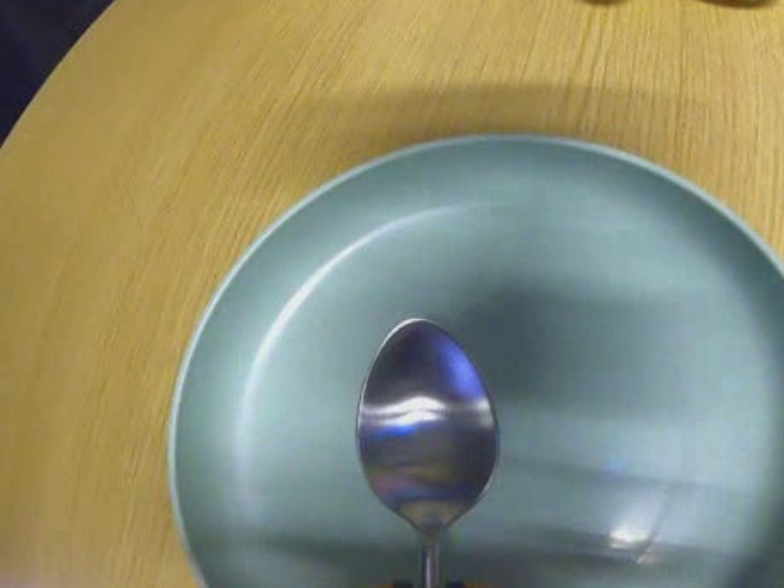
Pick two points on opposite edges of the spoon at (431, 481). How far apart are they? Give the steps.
Actual size ≈ 3.4 cm
Edges: (380, 499), (496, 459)
Size in the image = √((496 - 380)² + (499 - 459)²) = 123 px
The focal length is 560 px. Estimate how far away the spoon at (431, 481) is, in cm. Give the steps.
Distance = focal length × actual size / size in the image = 560 × 3.4 / 123 = 15.5 cm
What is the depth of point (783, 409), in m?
0.14
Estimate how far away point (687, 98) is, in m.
0.18
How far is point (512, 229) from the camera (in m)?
0.18
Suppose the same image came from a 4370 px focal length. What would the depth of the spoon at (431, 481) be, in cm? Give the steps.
Distance = focal length × actual size / size in the image = 4370 × 3.4 / 123 = 120.8 cm
